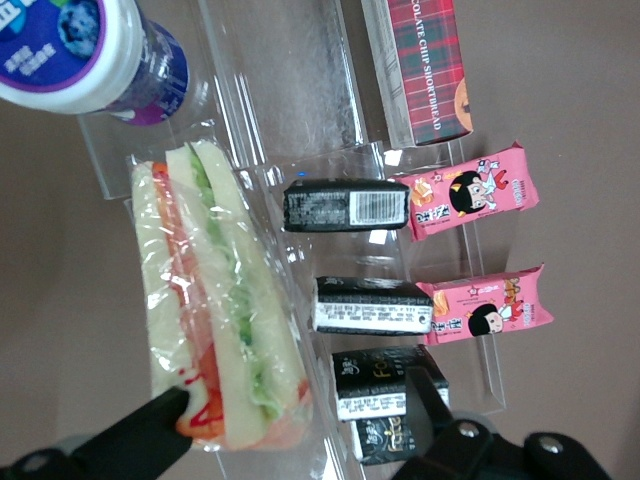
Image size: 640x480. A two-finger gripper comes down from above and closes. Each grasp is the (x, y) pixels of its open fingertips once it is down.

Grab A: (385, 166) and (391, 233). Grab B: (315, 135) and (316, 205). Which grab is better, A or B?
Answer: A

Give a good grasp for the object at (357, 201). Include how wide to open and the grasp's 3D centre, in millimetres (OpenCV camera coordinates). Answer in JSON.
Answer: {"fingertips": [[341, 161], [341, 241]], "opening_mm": 51, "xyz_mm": [11, -25, 249]}

